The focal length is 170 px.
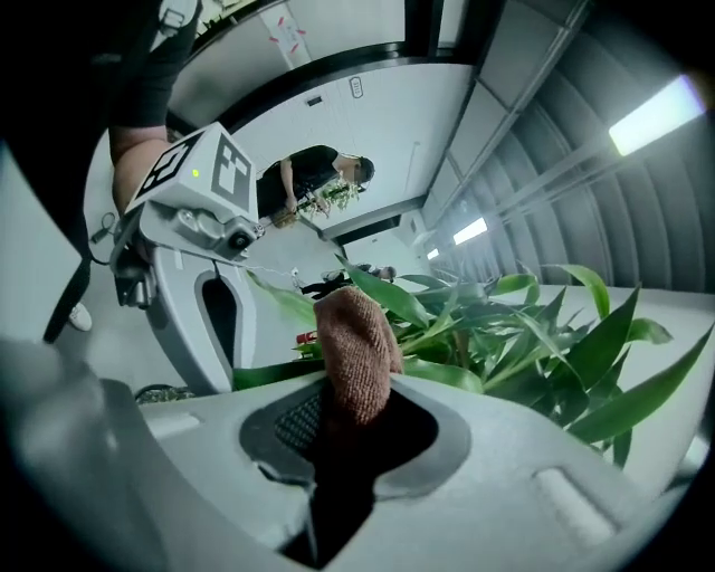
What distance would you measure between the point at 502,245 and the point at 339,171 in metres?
2.557

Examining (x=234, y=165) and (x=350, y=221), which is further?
(x=350, y=221)

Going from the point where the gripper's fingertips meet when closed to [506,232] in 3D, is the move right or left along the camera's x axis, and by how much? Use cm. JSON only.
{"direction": "right", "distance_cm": 214.1}

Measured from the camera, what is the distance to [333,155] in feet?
3.742

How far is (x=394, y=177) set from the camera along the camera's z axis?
303.5 centimetres

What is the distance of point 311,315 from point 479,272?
377.4cm

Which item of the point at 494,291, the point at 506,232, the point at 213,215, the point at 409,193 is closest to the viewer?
the point at 213,215

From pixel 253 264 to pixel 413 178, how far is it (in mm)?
3534

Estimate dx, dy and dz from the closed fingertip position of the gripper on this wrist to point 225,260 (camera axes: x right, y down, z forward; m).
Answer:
(-0.109, -0.074, 0.015)

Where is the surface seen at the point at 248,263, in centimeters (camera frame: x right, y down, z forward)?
(-141.9, -28.0, 190.3)

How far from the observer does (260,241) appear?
2222mm

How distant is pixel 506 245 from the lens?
2.015 meters

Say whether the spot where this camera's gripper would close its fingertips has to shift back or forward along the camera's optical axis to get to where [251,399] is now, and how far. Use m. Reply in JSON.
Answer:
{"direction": "back", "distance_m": 0.048}

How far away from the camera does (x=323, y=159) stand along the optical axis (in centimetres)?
113.5

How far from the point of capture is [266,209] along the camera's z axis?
4.432 ft

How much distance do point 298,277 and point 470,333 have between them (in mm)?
2943

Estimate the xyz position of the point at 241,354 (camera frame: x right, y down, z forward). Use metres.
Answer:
(-0.091, 0.054, 0.108)

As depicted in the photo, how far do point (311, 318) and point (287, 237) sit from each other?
3157mm

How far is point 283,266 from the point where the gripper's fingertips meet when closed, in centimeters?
277.9

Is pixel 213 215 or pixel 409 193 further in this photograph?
pixel 409 193

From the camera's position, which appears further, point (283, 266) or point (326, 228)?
point (326, 228)

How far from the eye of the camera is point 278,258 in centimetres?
251.8

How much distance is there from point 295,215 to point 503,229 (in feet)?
10.569

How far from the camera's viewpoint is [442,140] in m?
2.136

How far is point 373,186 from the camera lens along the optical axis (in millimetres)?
3201

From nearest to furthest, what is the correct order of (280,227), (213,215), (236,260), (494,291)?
(213,215), (236,260), (494,291), (280,227)

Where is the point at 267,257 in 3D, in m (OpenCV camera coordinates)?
(-1.362, -0.407, 2.277)
